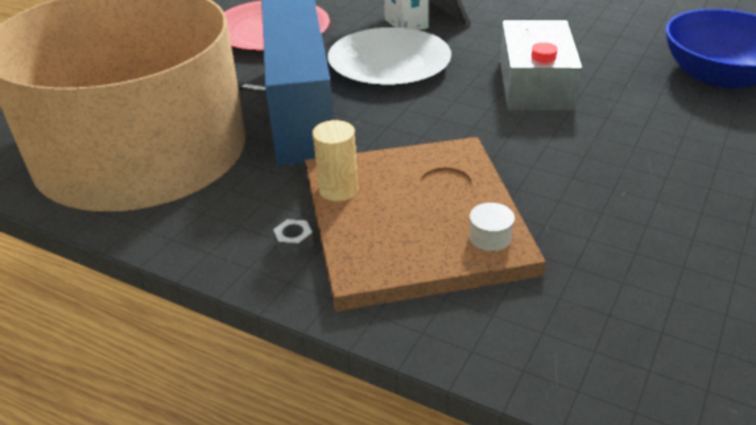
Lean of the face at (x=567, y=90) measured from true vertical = 0 deg
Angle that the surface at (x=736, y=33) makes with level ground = 57 deg
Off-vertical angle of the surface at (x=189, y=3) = 0 deg
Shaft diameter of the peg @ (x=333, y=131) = 3.9 cm
